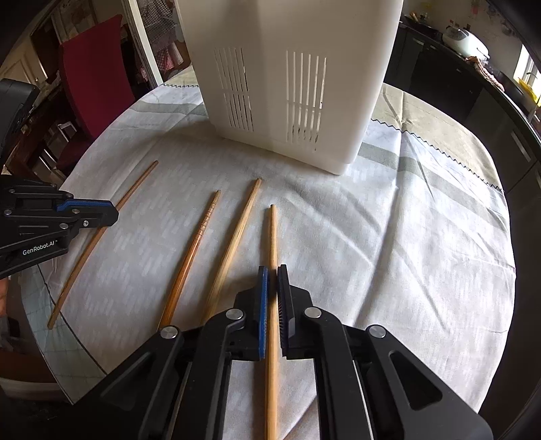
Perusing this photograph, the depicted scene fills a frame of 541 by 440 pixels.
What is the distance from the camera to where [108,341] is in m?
0.109

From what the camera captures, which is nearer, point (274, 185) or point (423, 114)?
point (274, 185)

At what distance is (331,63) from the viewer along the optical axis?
0.082 metres

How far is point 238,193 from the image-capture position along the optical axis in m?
0.159

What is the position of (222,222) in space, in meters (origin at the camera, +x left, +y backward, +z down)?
(0.034, -0.149, -0.001)

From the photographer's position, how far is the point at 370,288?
0.398 feet

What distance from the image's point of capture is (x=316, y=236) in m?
0.140

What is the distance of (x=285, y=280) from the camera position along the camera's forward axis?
0.335 ft

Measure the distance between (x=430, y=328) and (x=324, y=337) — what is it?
0.113 m

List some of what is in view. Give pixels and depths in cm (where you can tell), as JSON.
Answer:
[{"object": "light chopstick", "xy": [273, 234], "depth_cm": 14.0}, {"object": "red chair", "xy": [91, 71]}, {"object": "white slotted utensil holder", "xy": [287, 85], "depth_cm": 10.8}]

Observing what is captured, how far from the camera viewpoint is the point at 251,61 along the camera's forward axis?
0.100m

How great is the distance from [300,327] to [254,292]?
0.030 m

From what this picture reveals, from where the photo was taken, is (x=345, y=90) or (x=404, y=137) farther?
(x=404, y=137)

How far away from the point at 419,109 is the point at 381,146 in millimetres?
152

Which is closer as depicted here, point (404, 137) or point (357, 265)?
point (357, 265)

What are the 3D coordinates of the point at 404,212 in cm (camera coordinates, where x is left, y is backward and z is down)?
(-11.0, -14.3, -0.9)

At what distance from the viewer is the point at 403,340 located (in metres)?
0.102

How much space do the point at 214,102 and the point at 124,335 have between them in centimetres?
20.0
